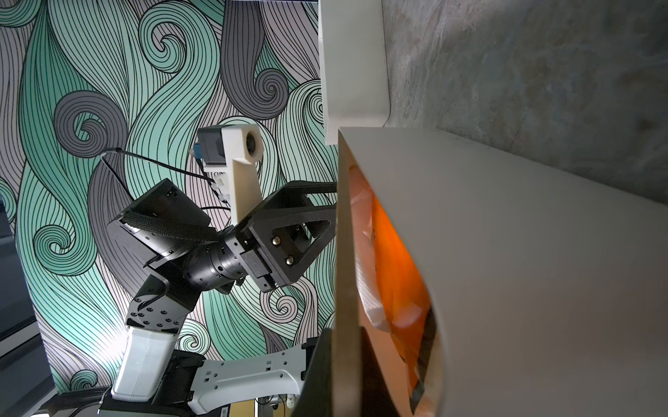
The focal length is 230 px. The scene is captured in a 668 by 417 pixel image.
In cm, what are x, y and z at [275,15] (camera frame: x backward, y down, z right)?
(-63.4, -48.1, -17.4)

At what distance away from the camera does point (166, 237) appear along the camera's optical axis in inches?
9.52

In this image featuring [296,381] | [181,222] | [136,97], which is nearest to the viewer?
[181,222]

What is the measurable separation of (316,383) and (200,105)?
2.487 ft

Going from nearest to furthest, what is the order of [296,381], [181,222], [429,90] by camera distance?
[429,90] → [181,222] → [296,381]

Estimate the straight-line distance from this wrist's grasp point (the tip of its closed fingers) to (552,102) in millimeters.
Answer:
133

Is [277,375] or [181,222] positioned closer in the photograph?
[181,222]

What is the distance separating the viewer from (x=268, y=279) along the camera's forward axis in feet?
0.72

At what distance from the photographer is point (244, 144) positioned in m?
0.21

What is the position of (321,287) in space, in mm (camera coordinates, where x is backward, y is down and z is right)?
(-772, 250, -58)

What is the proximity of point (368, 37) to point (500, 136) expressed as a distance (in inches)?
11.70

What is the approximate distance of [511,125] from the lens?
0.13 m

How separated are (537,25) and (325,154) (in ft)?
2.04

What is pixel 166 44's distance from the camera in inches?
24.14

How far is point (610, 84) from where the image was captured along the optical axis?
0.277ft

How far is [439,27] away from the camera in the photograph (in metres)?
0.18

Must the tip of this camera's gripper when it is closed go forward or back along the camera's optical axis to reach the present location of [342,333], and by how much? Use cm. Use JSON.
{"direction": "back", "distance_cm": 3.2}

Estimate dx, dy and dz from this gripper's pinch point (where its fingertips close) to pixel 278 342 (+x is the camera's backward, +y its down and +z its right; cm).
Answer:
(-69.2, 37.9, -20.8)

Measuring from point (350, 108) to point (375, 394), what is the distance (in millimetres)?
330

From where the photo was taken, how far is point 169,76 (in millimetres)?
626

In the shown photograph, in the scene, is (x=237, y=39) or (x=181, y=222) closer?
(x=181, y=222)

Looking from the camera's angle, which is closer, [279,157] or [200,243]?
[200,243]

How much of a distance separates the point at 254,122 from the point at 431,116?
1.927ft

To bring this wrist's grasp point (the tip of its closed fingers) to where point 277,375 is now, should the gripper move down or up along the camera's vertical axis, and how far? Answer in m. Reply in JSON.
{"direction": "down", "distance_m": 0.231}

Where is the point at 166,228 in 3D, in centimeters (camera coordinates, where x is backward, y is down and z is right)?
(-23.6, 2.1, -17.5)

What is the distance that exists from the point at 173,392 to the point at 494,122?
0.56m

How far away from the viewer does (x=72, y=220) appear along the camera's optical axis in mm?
655
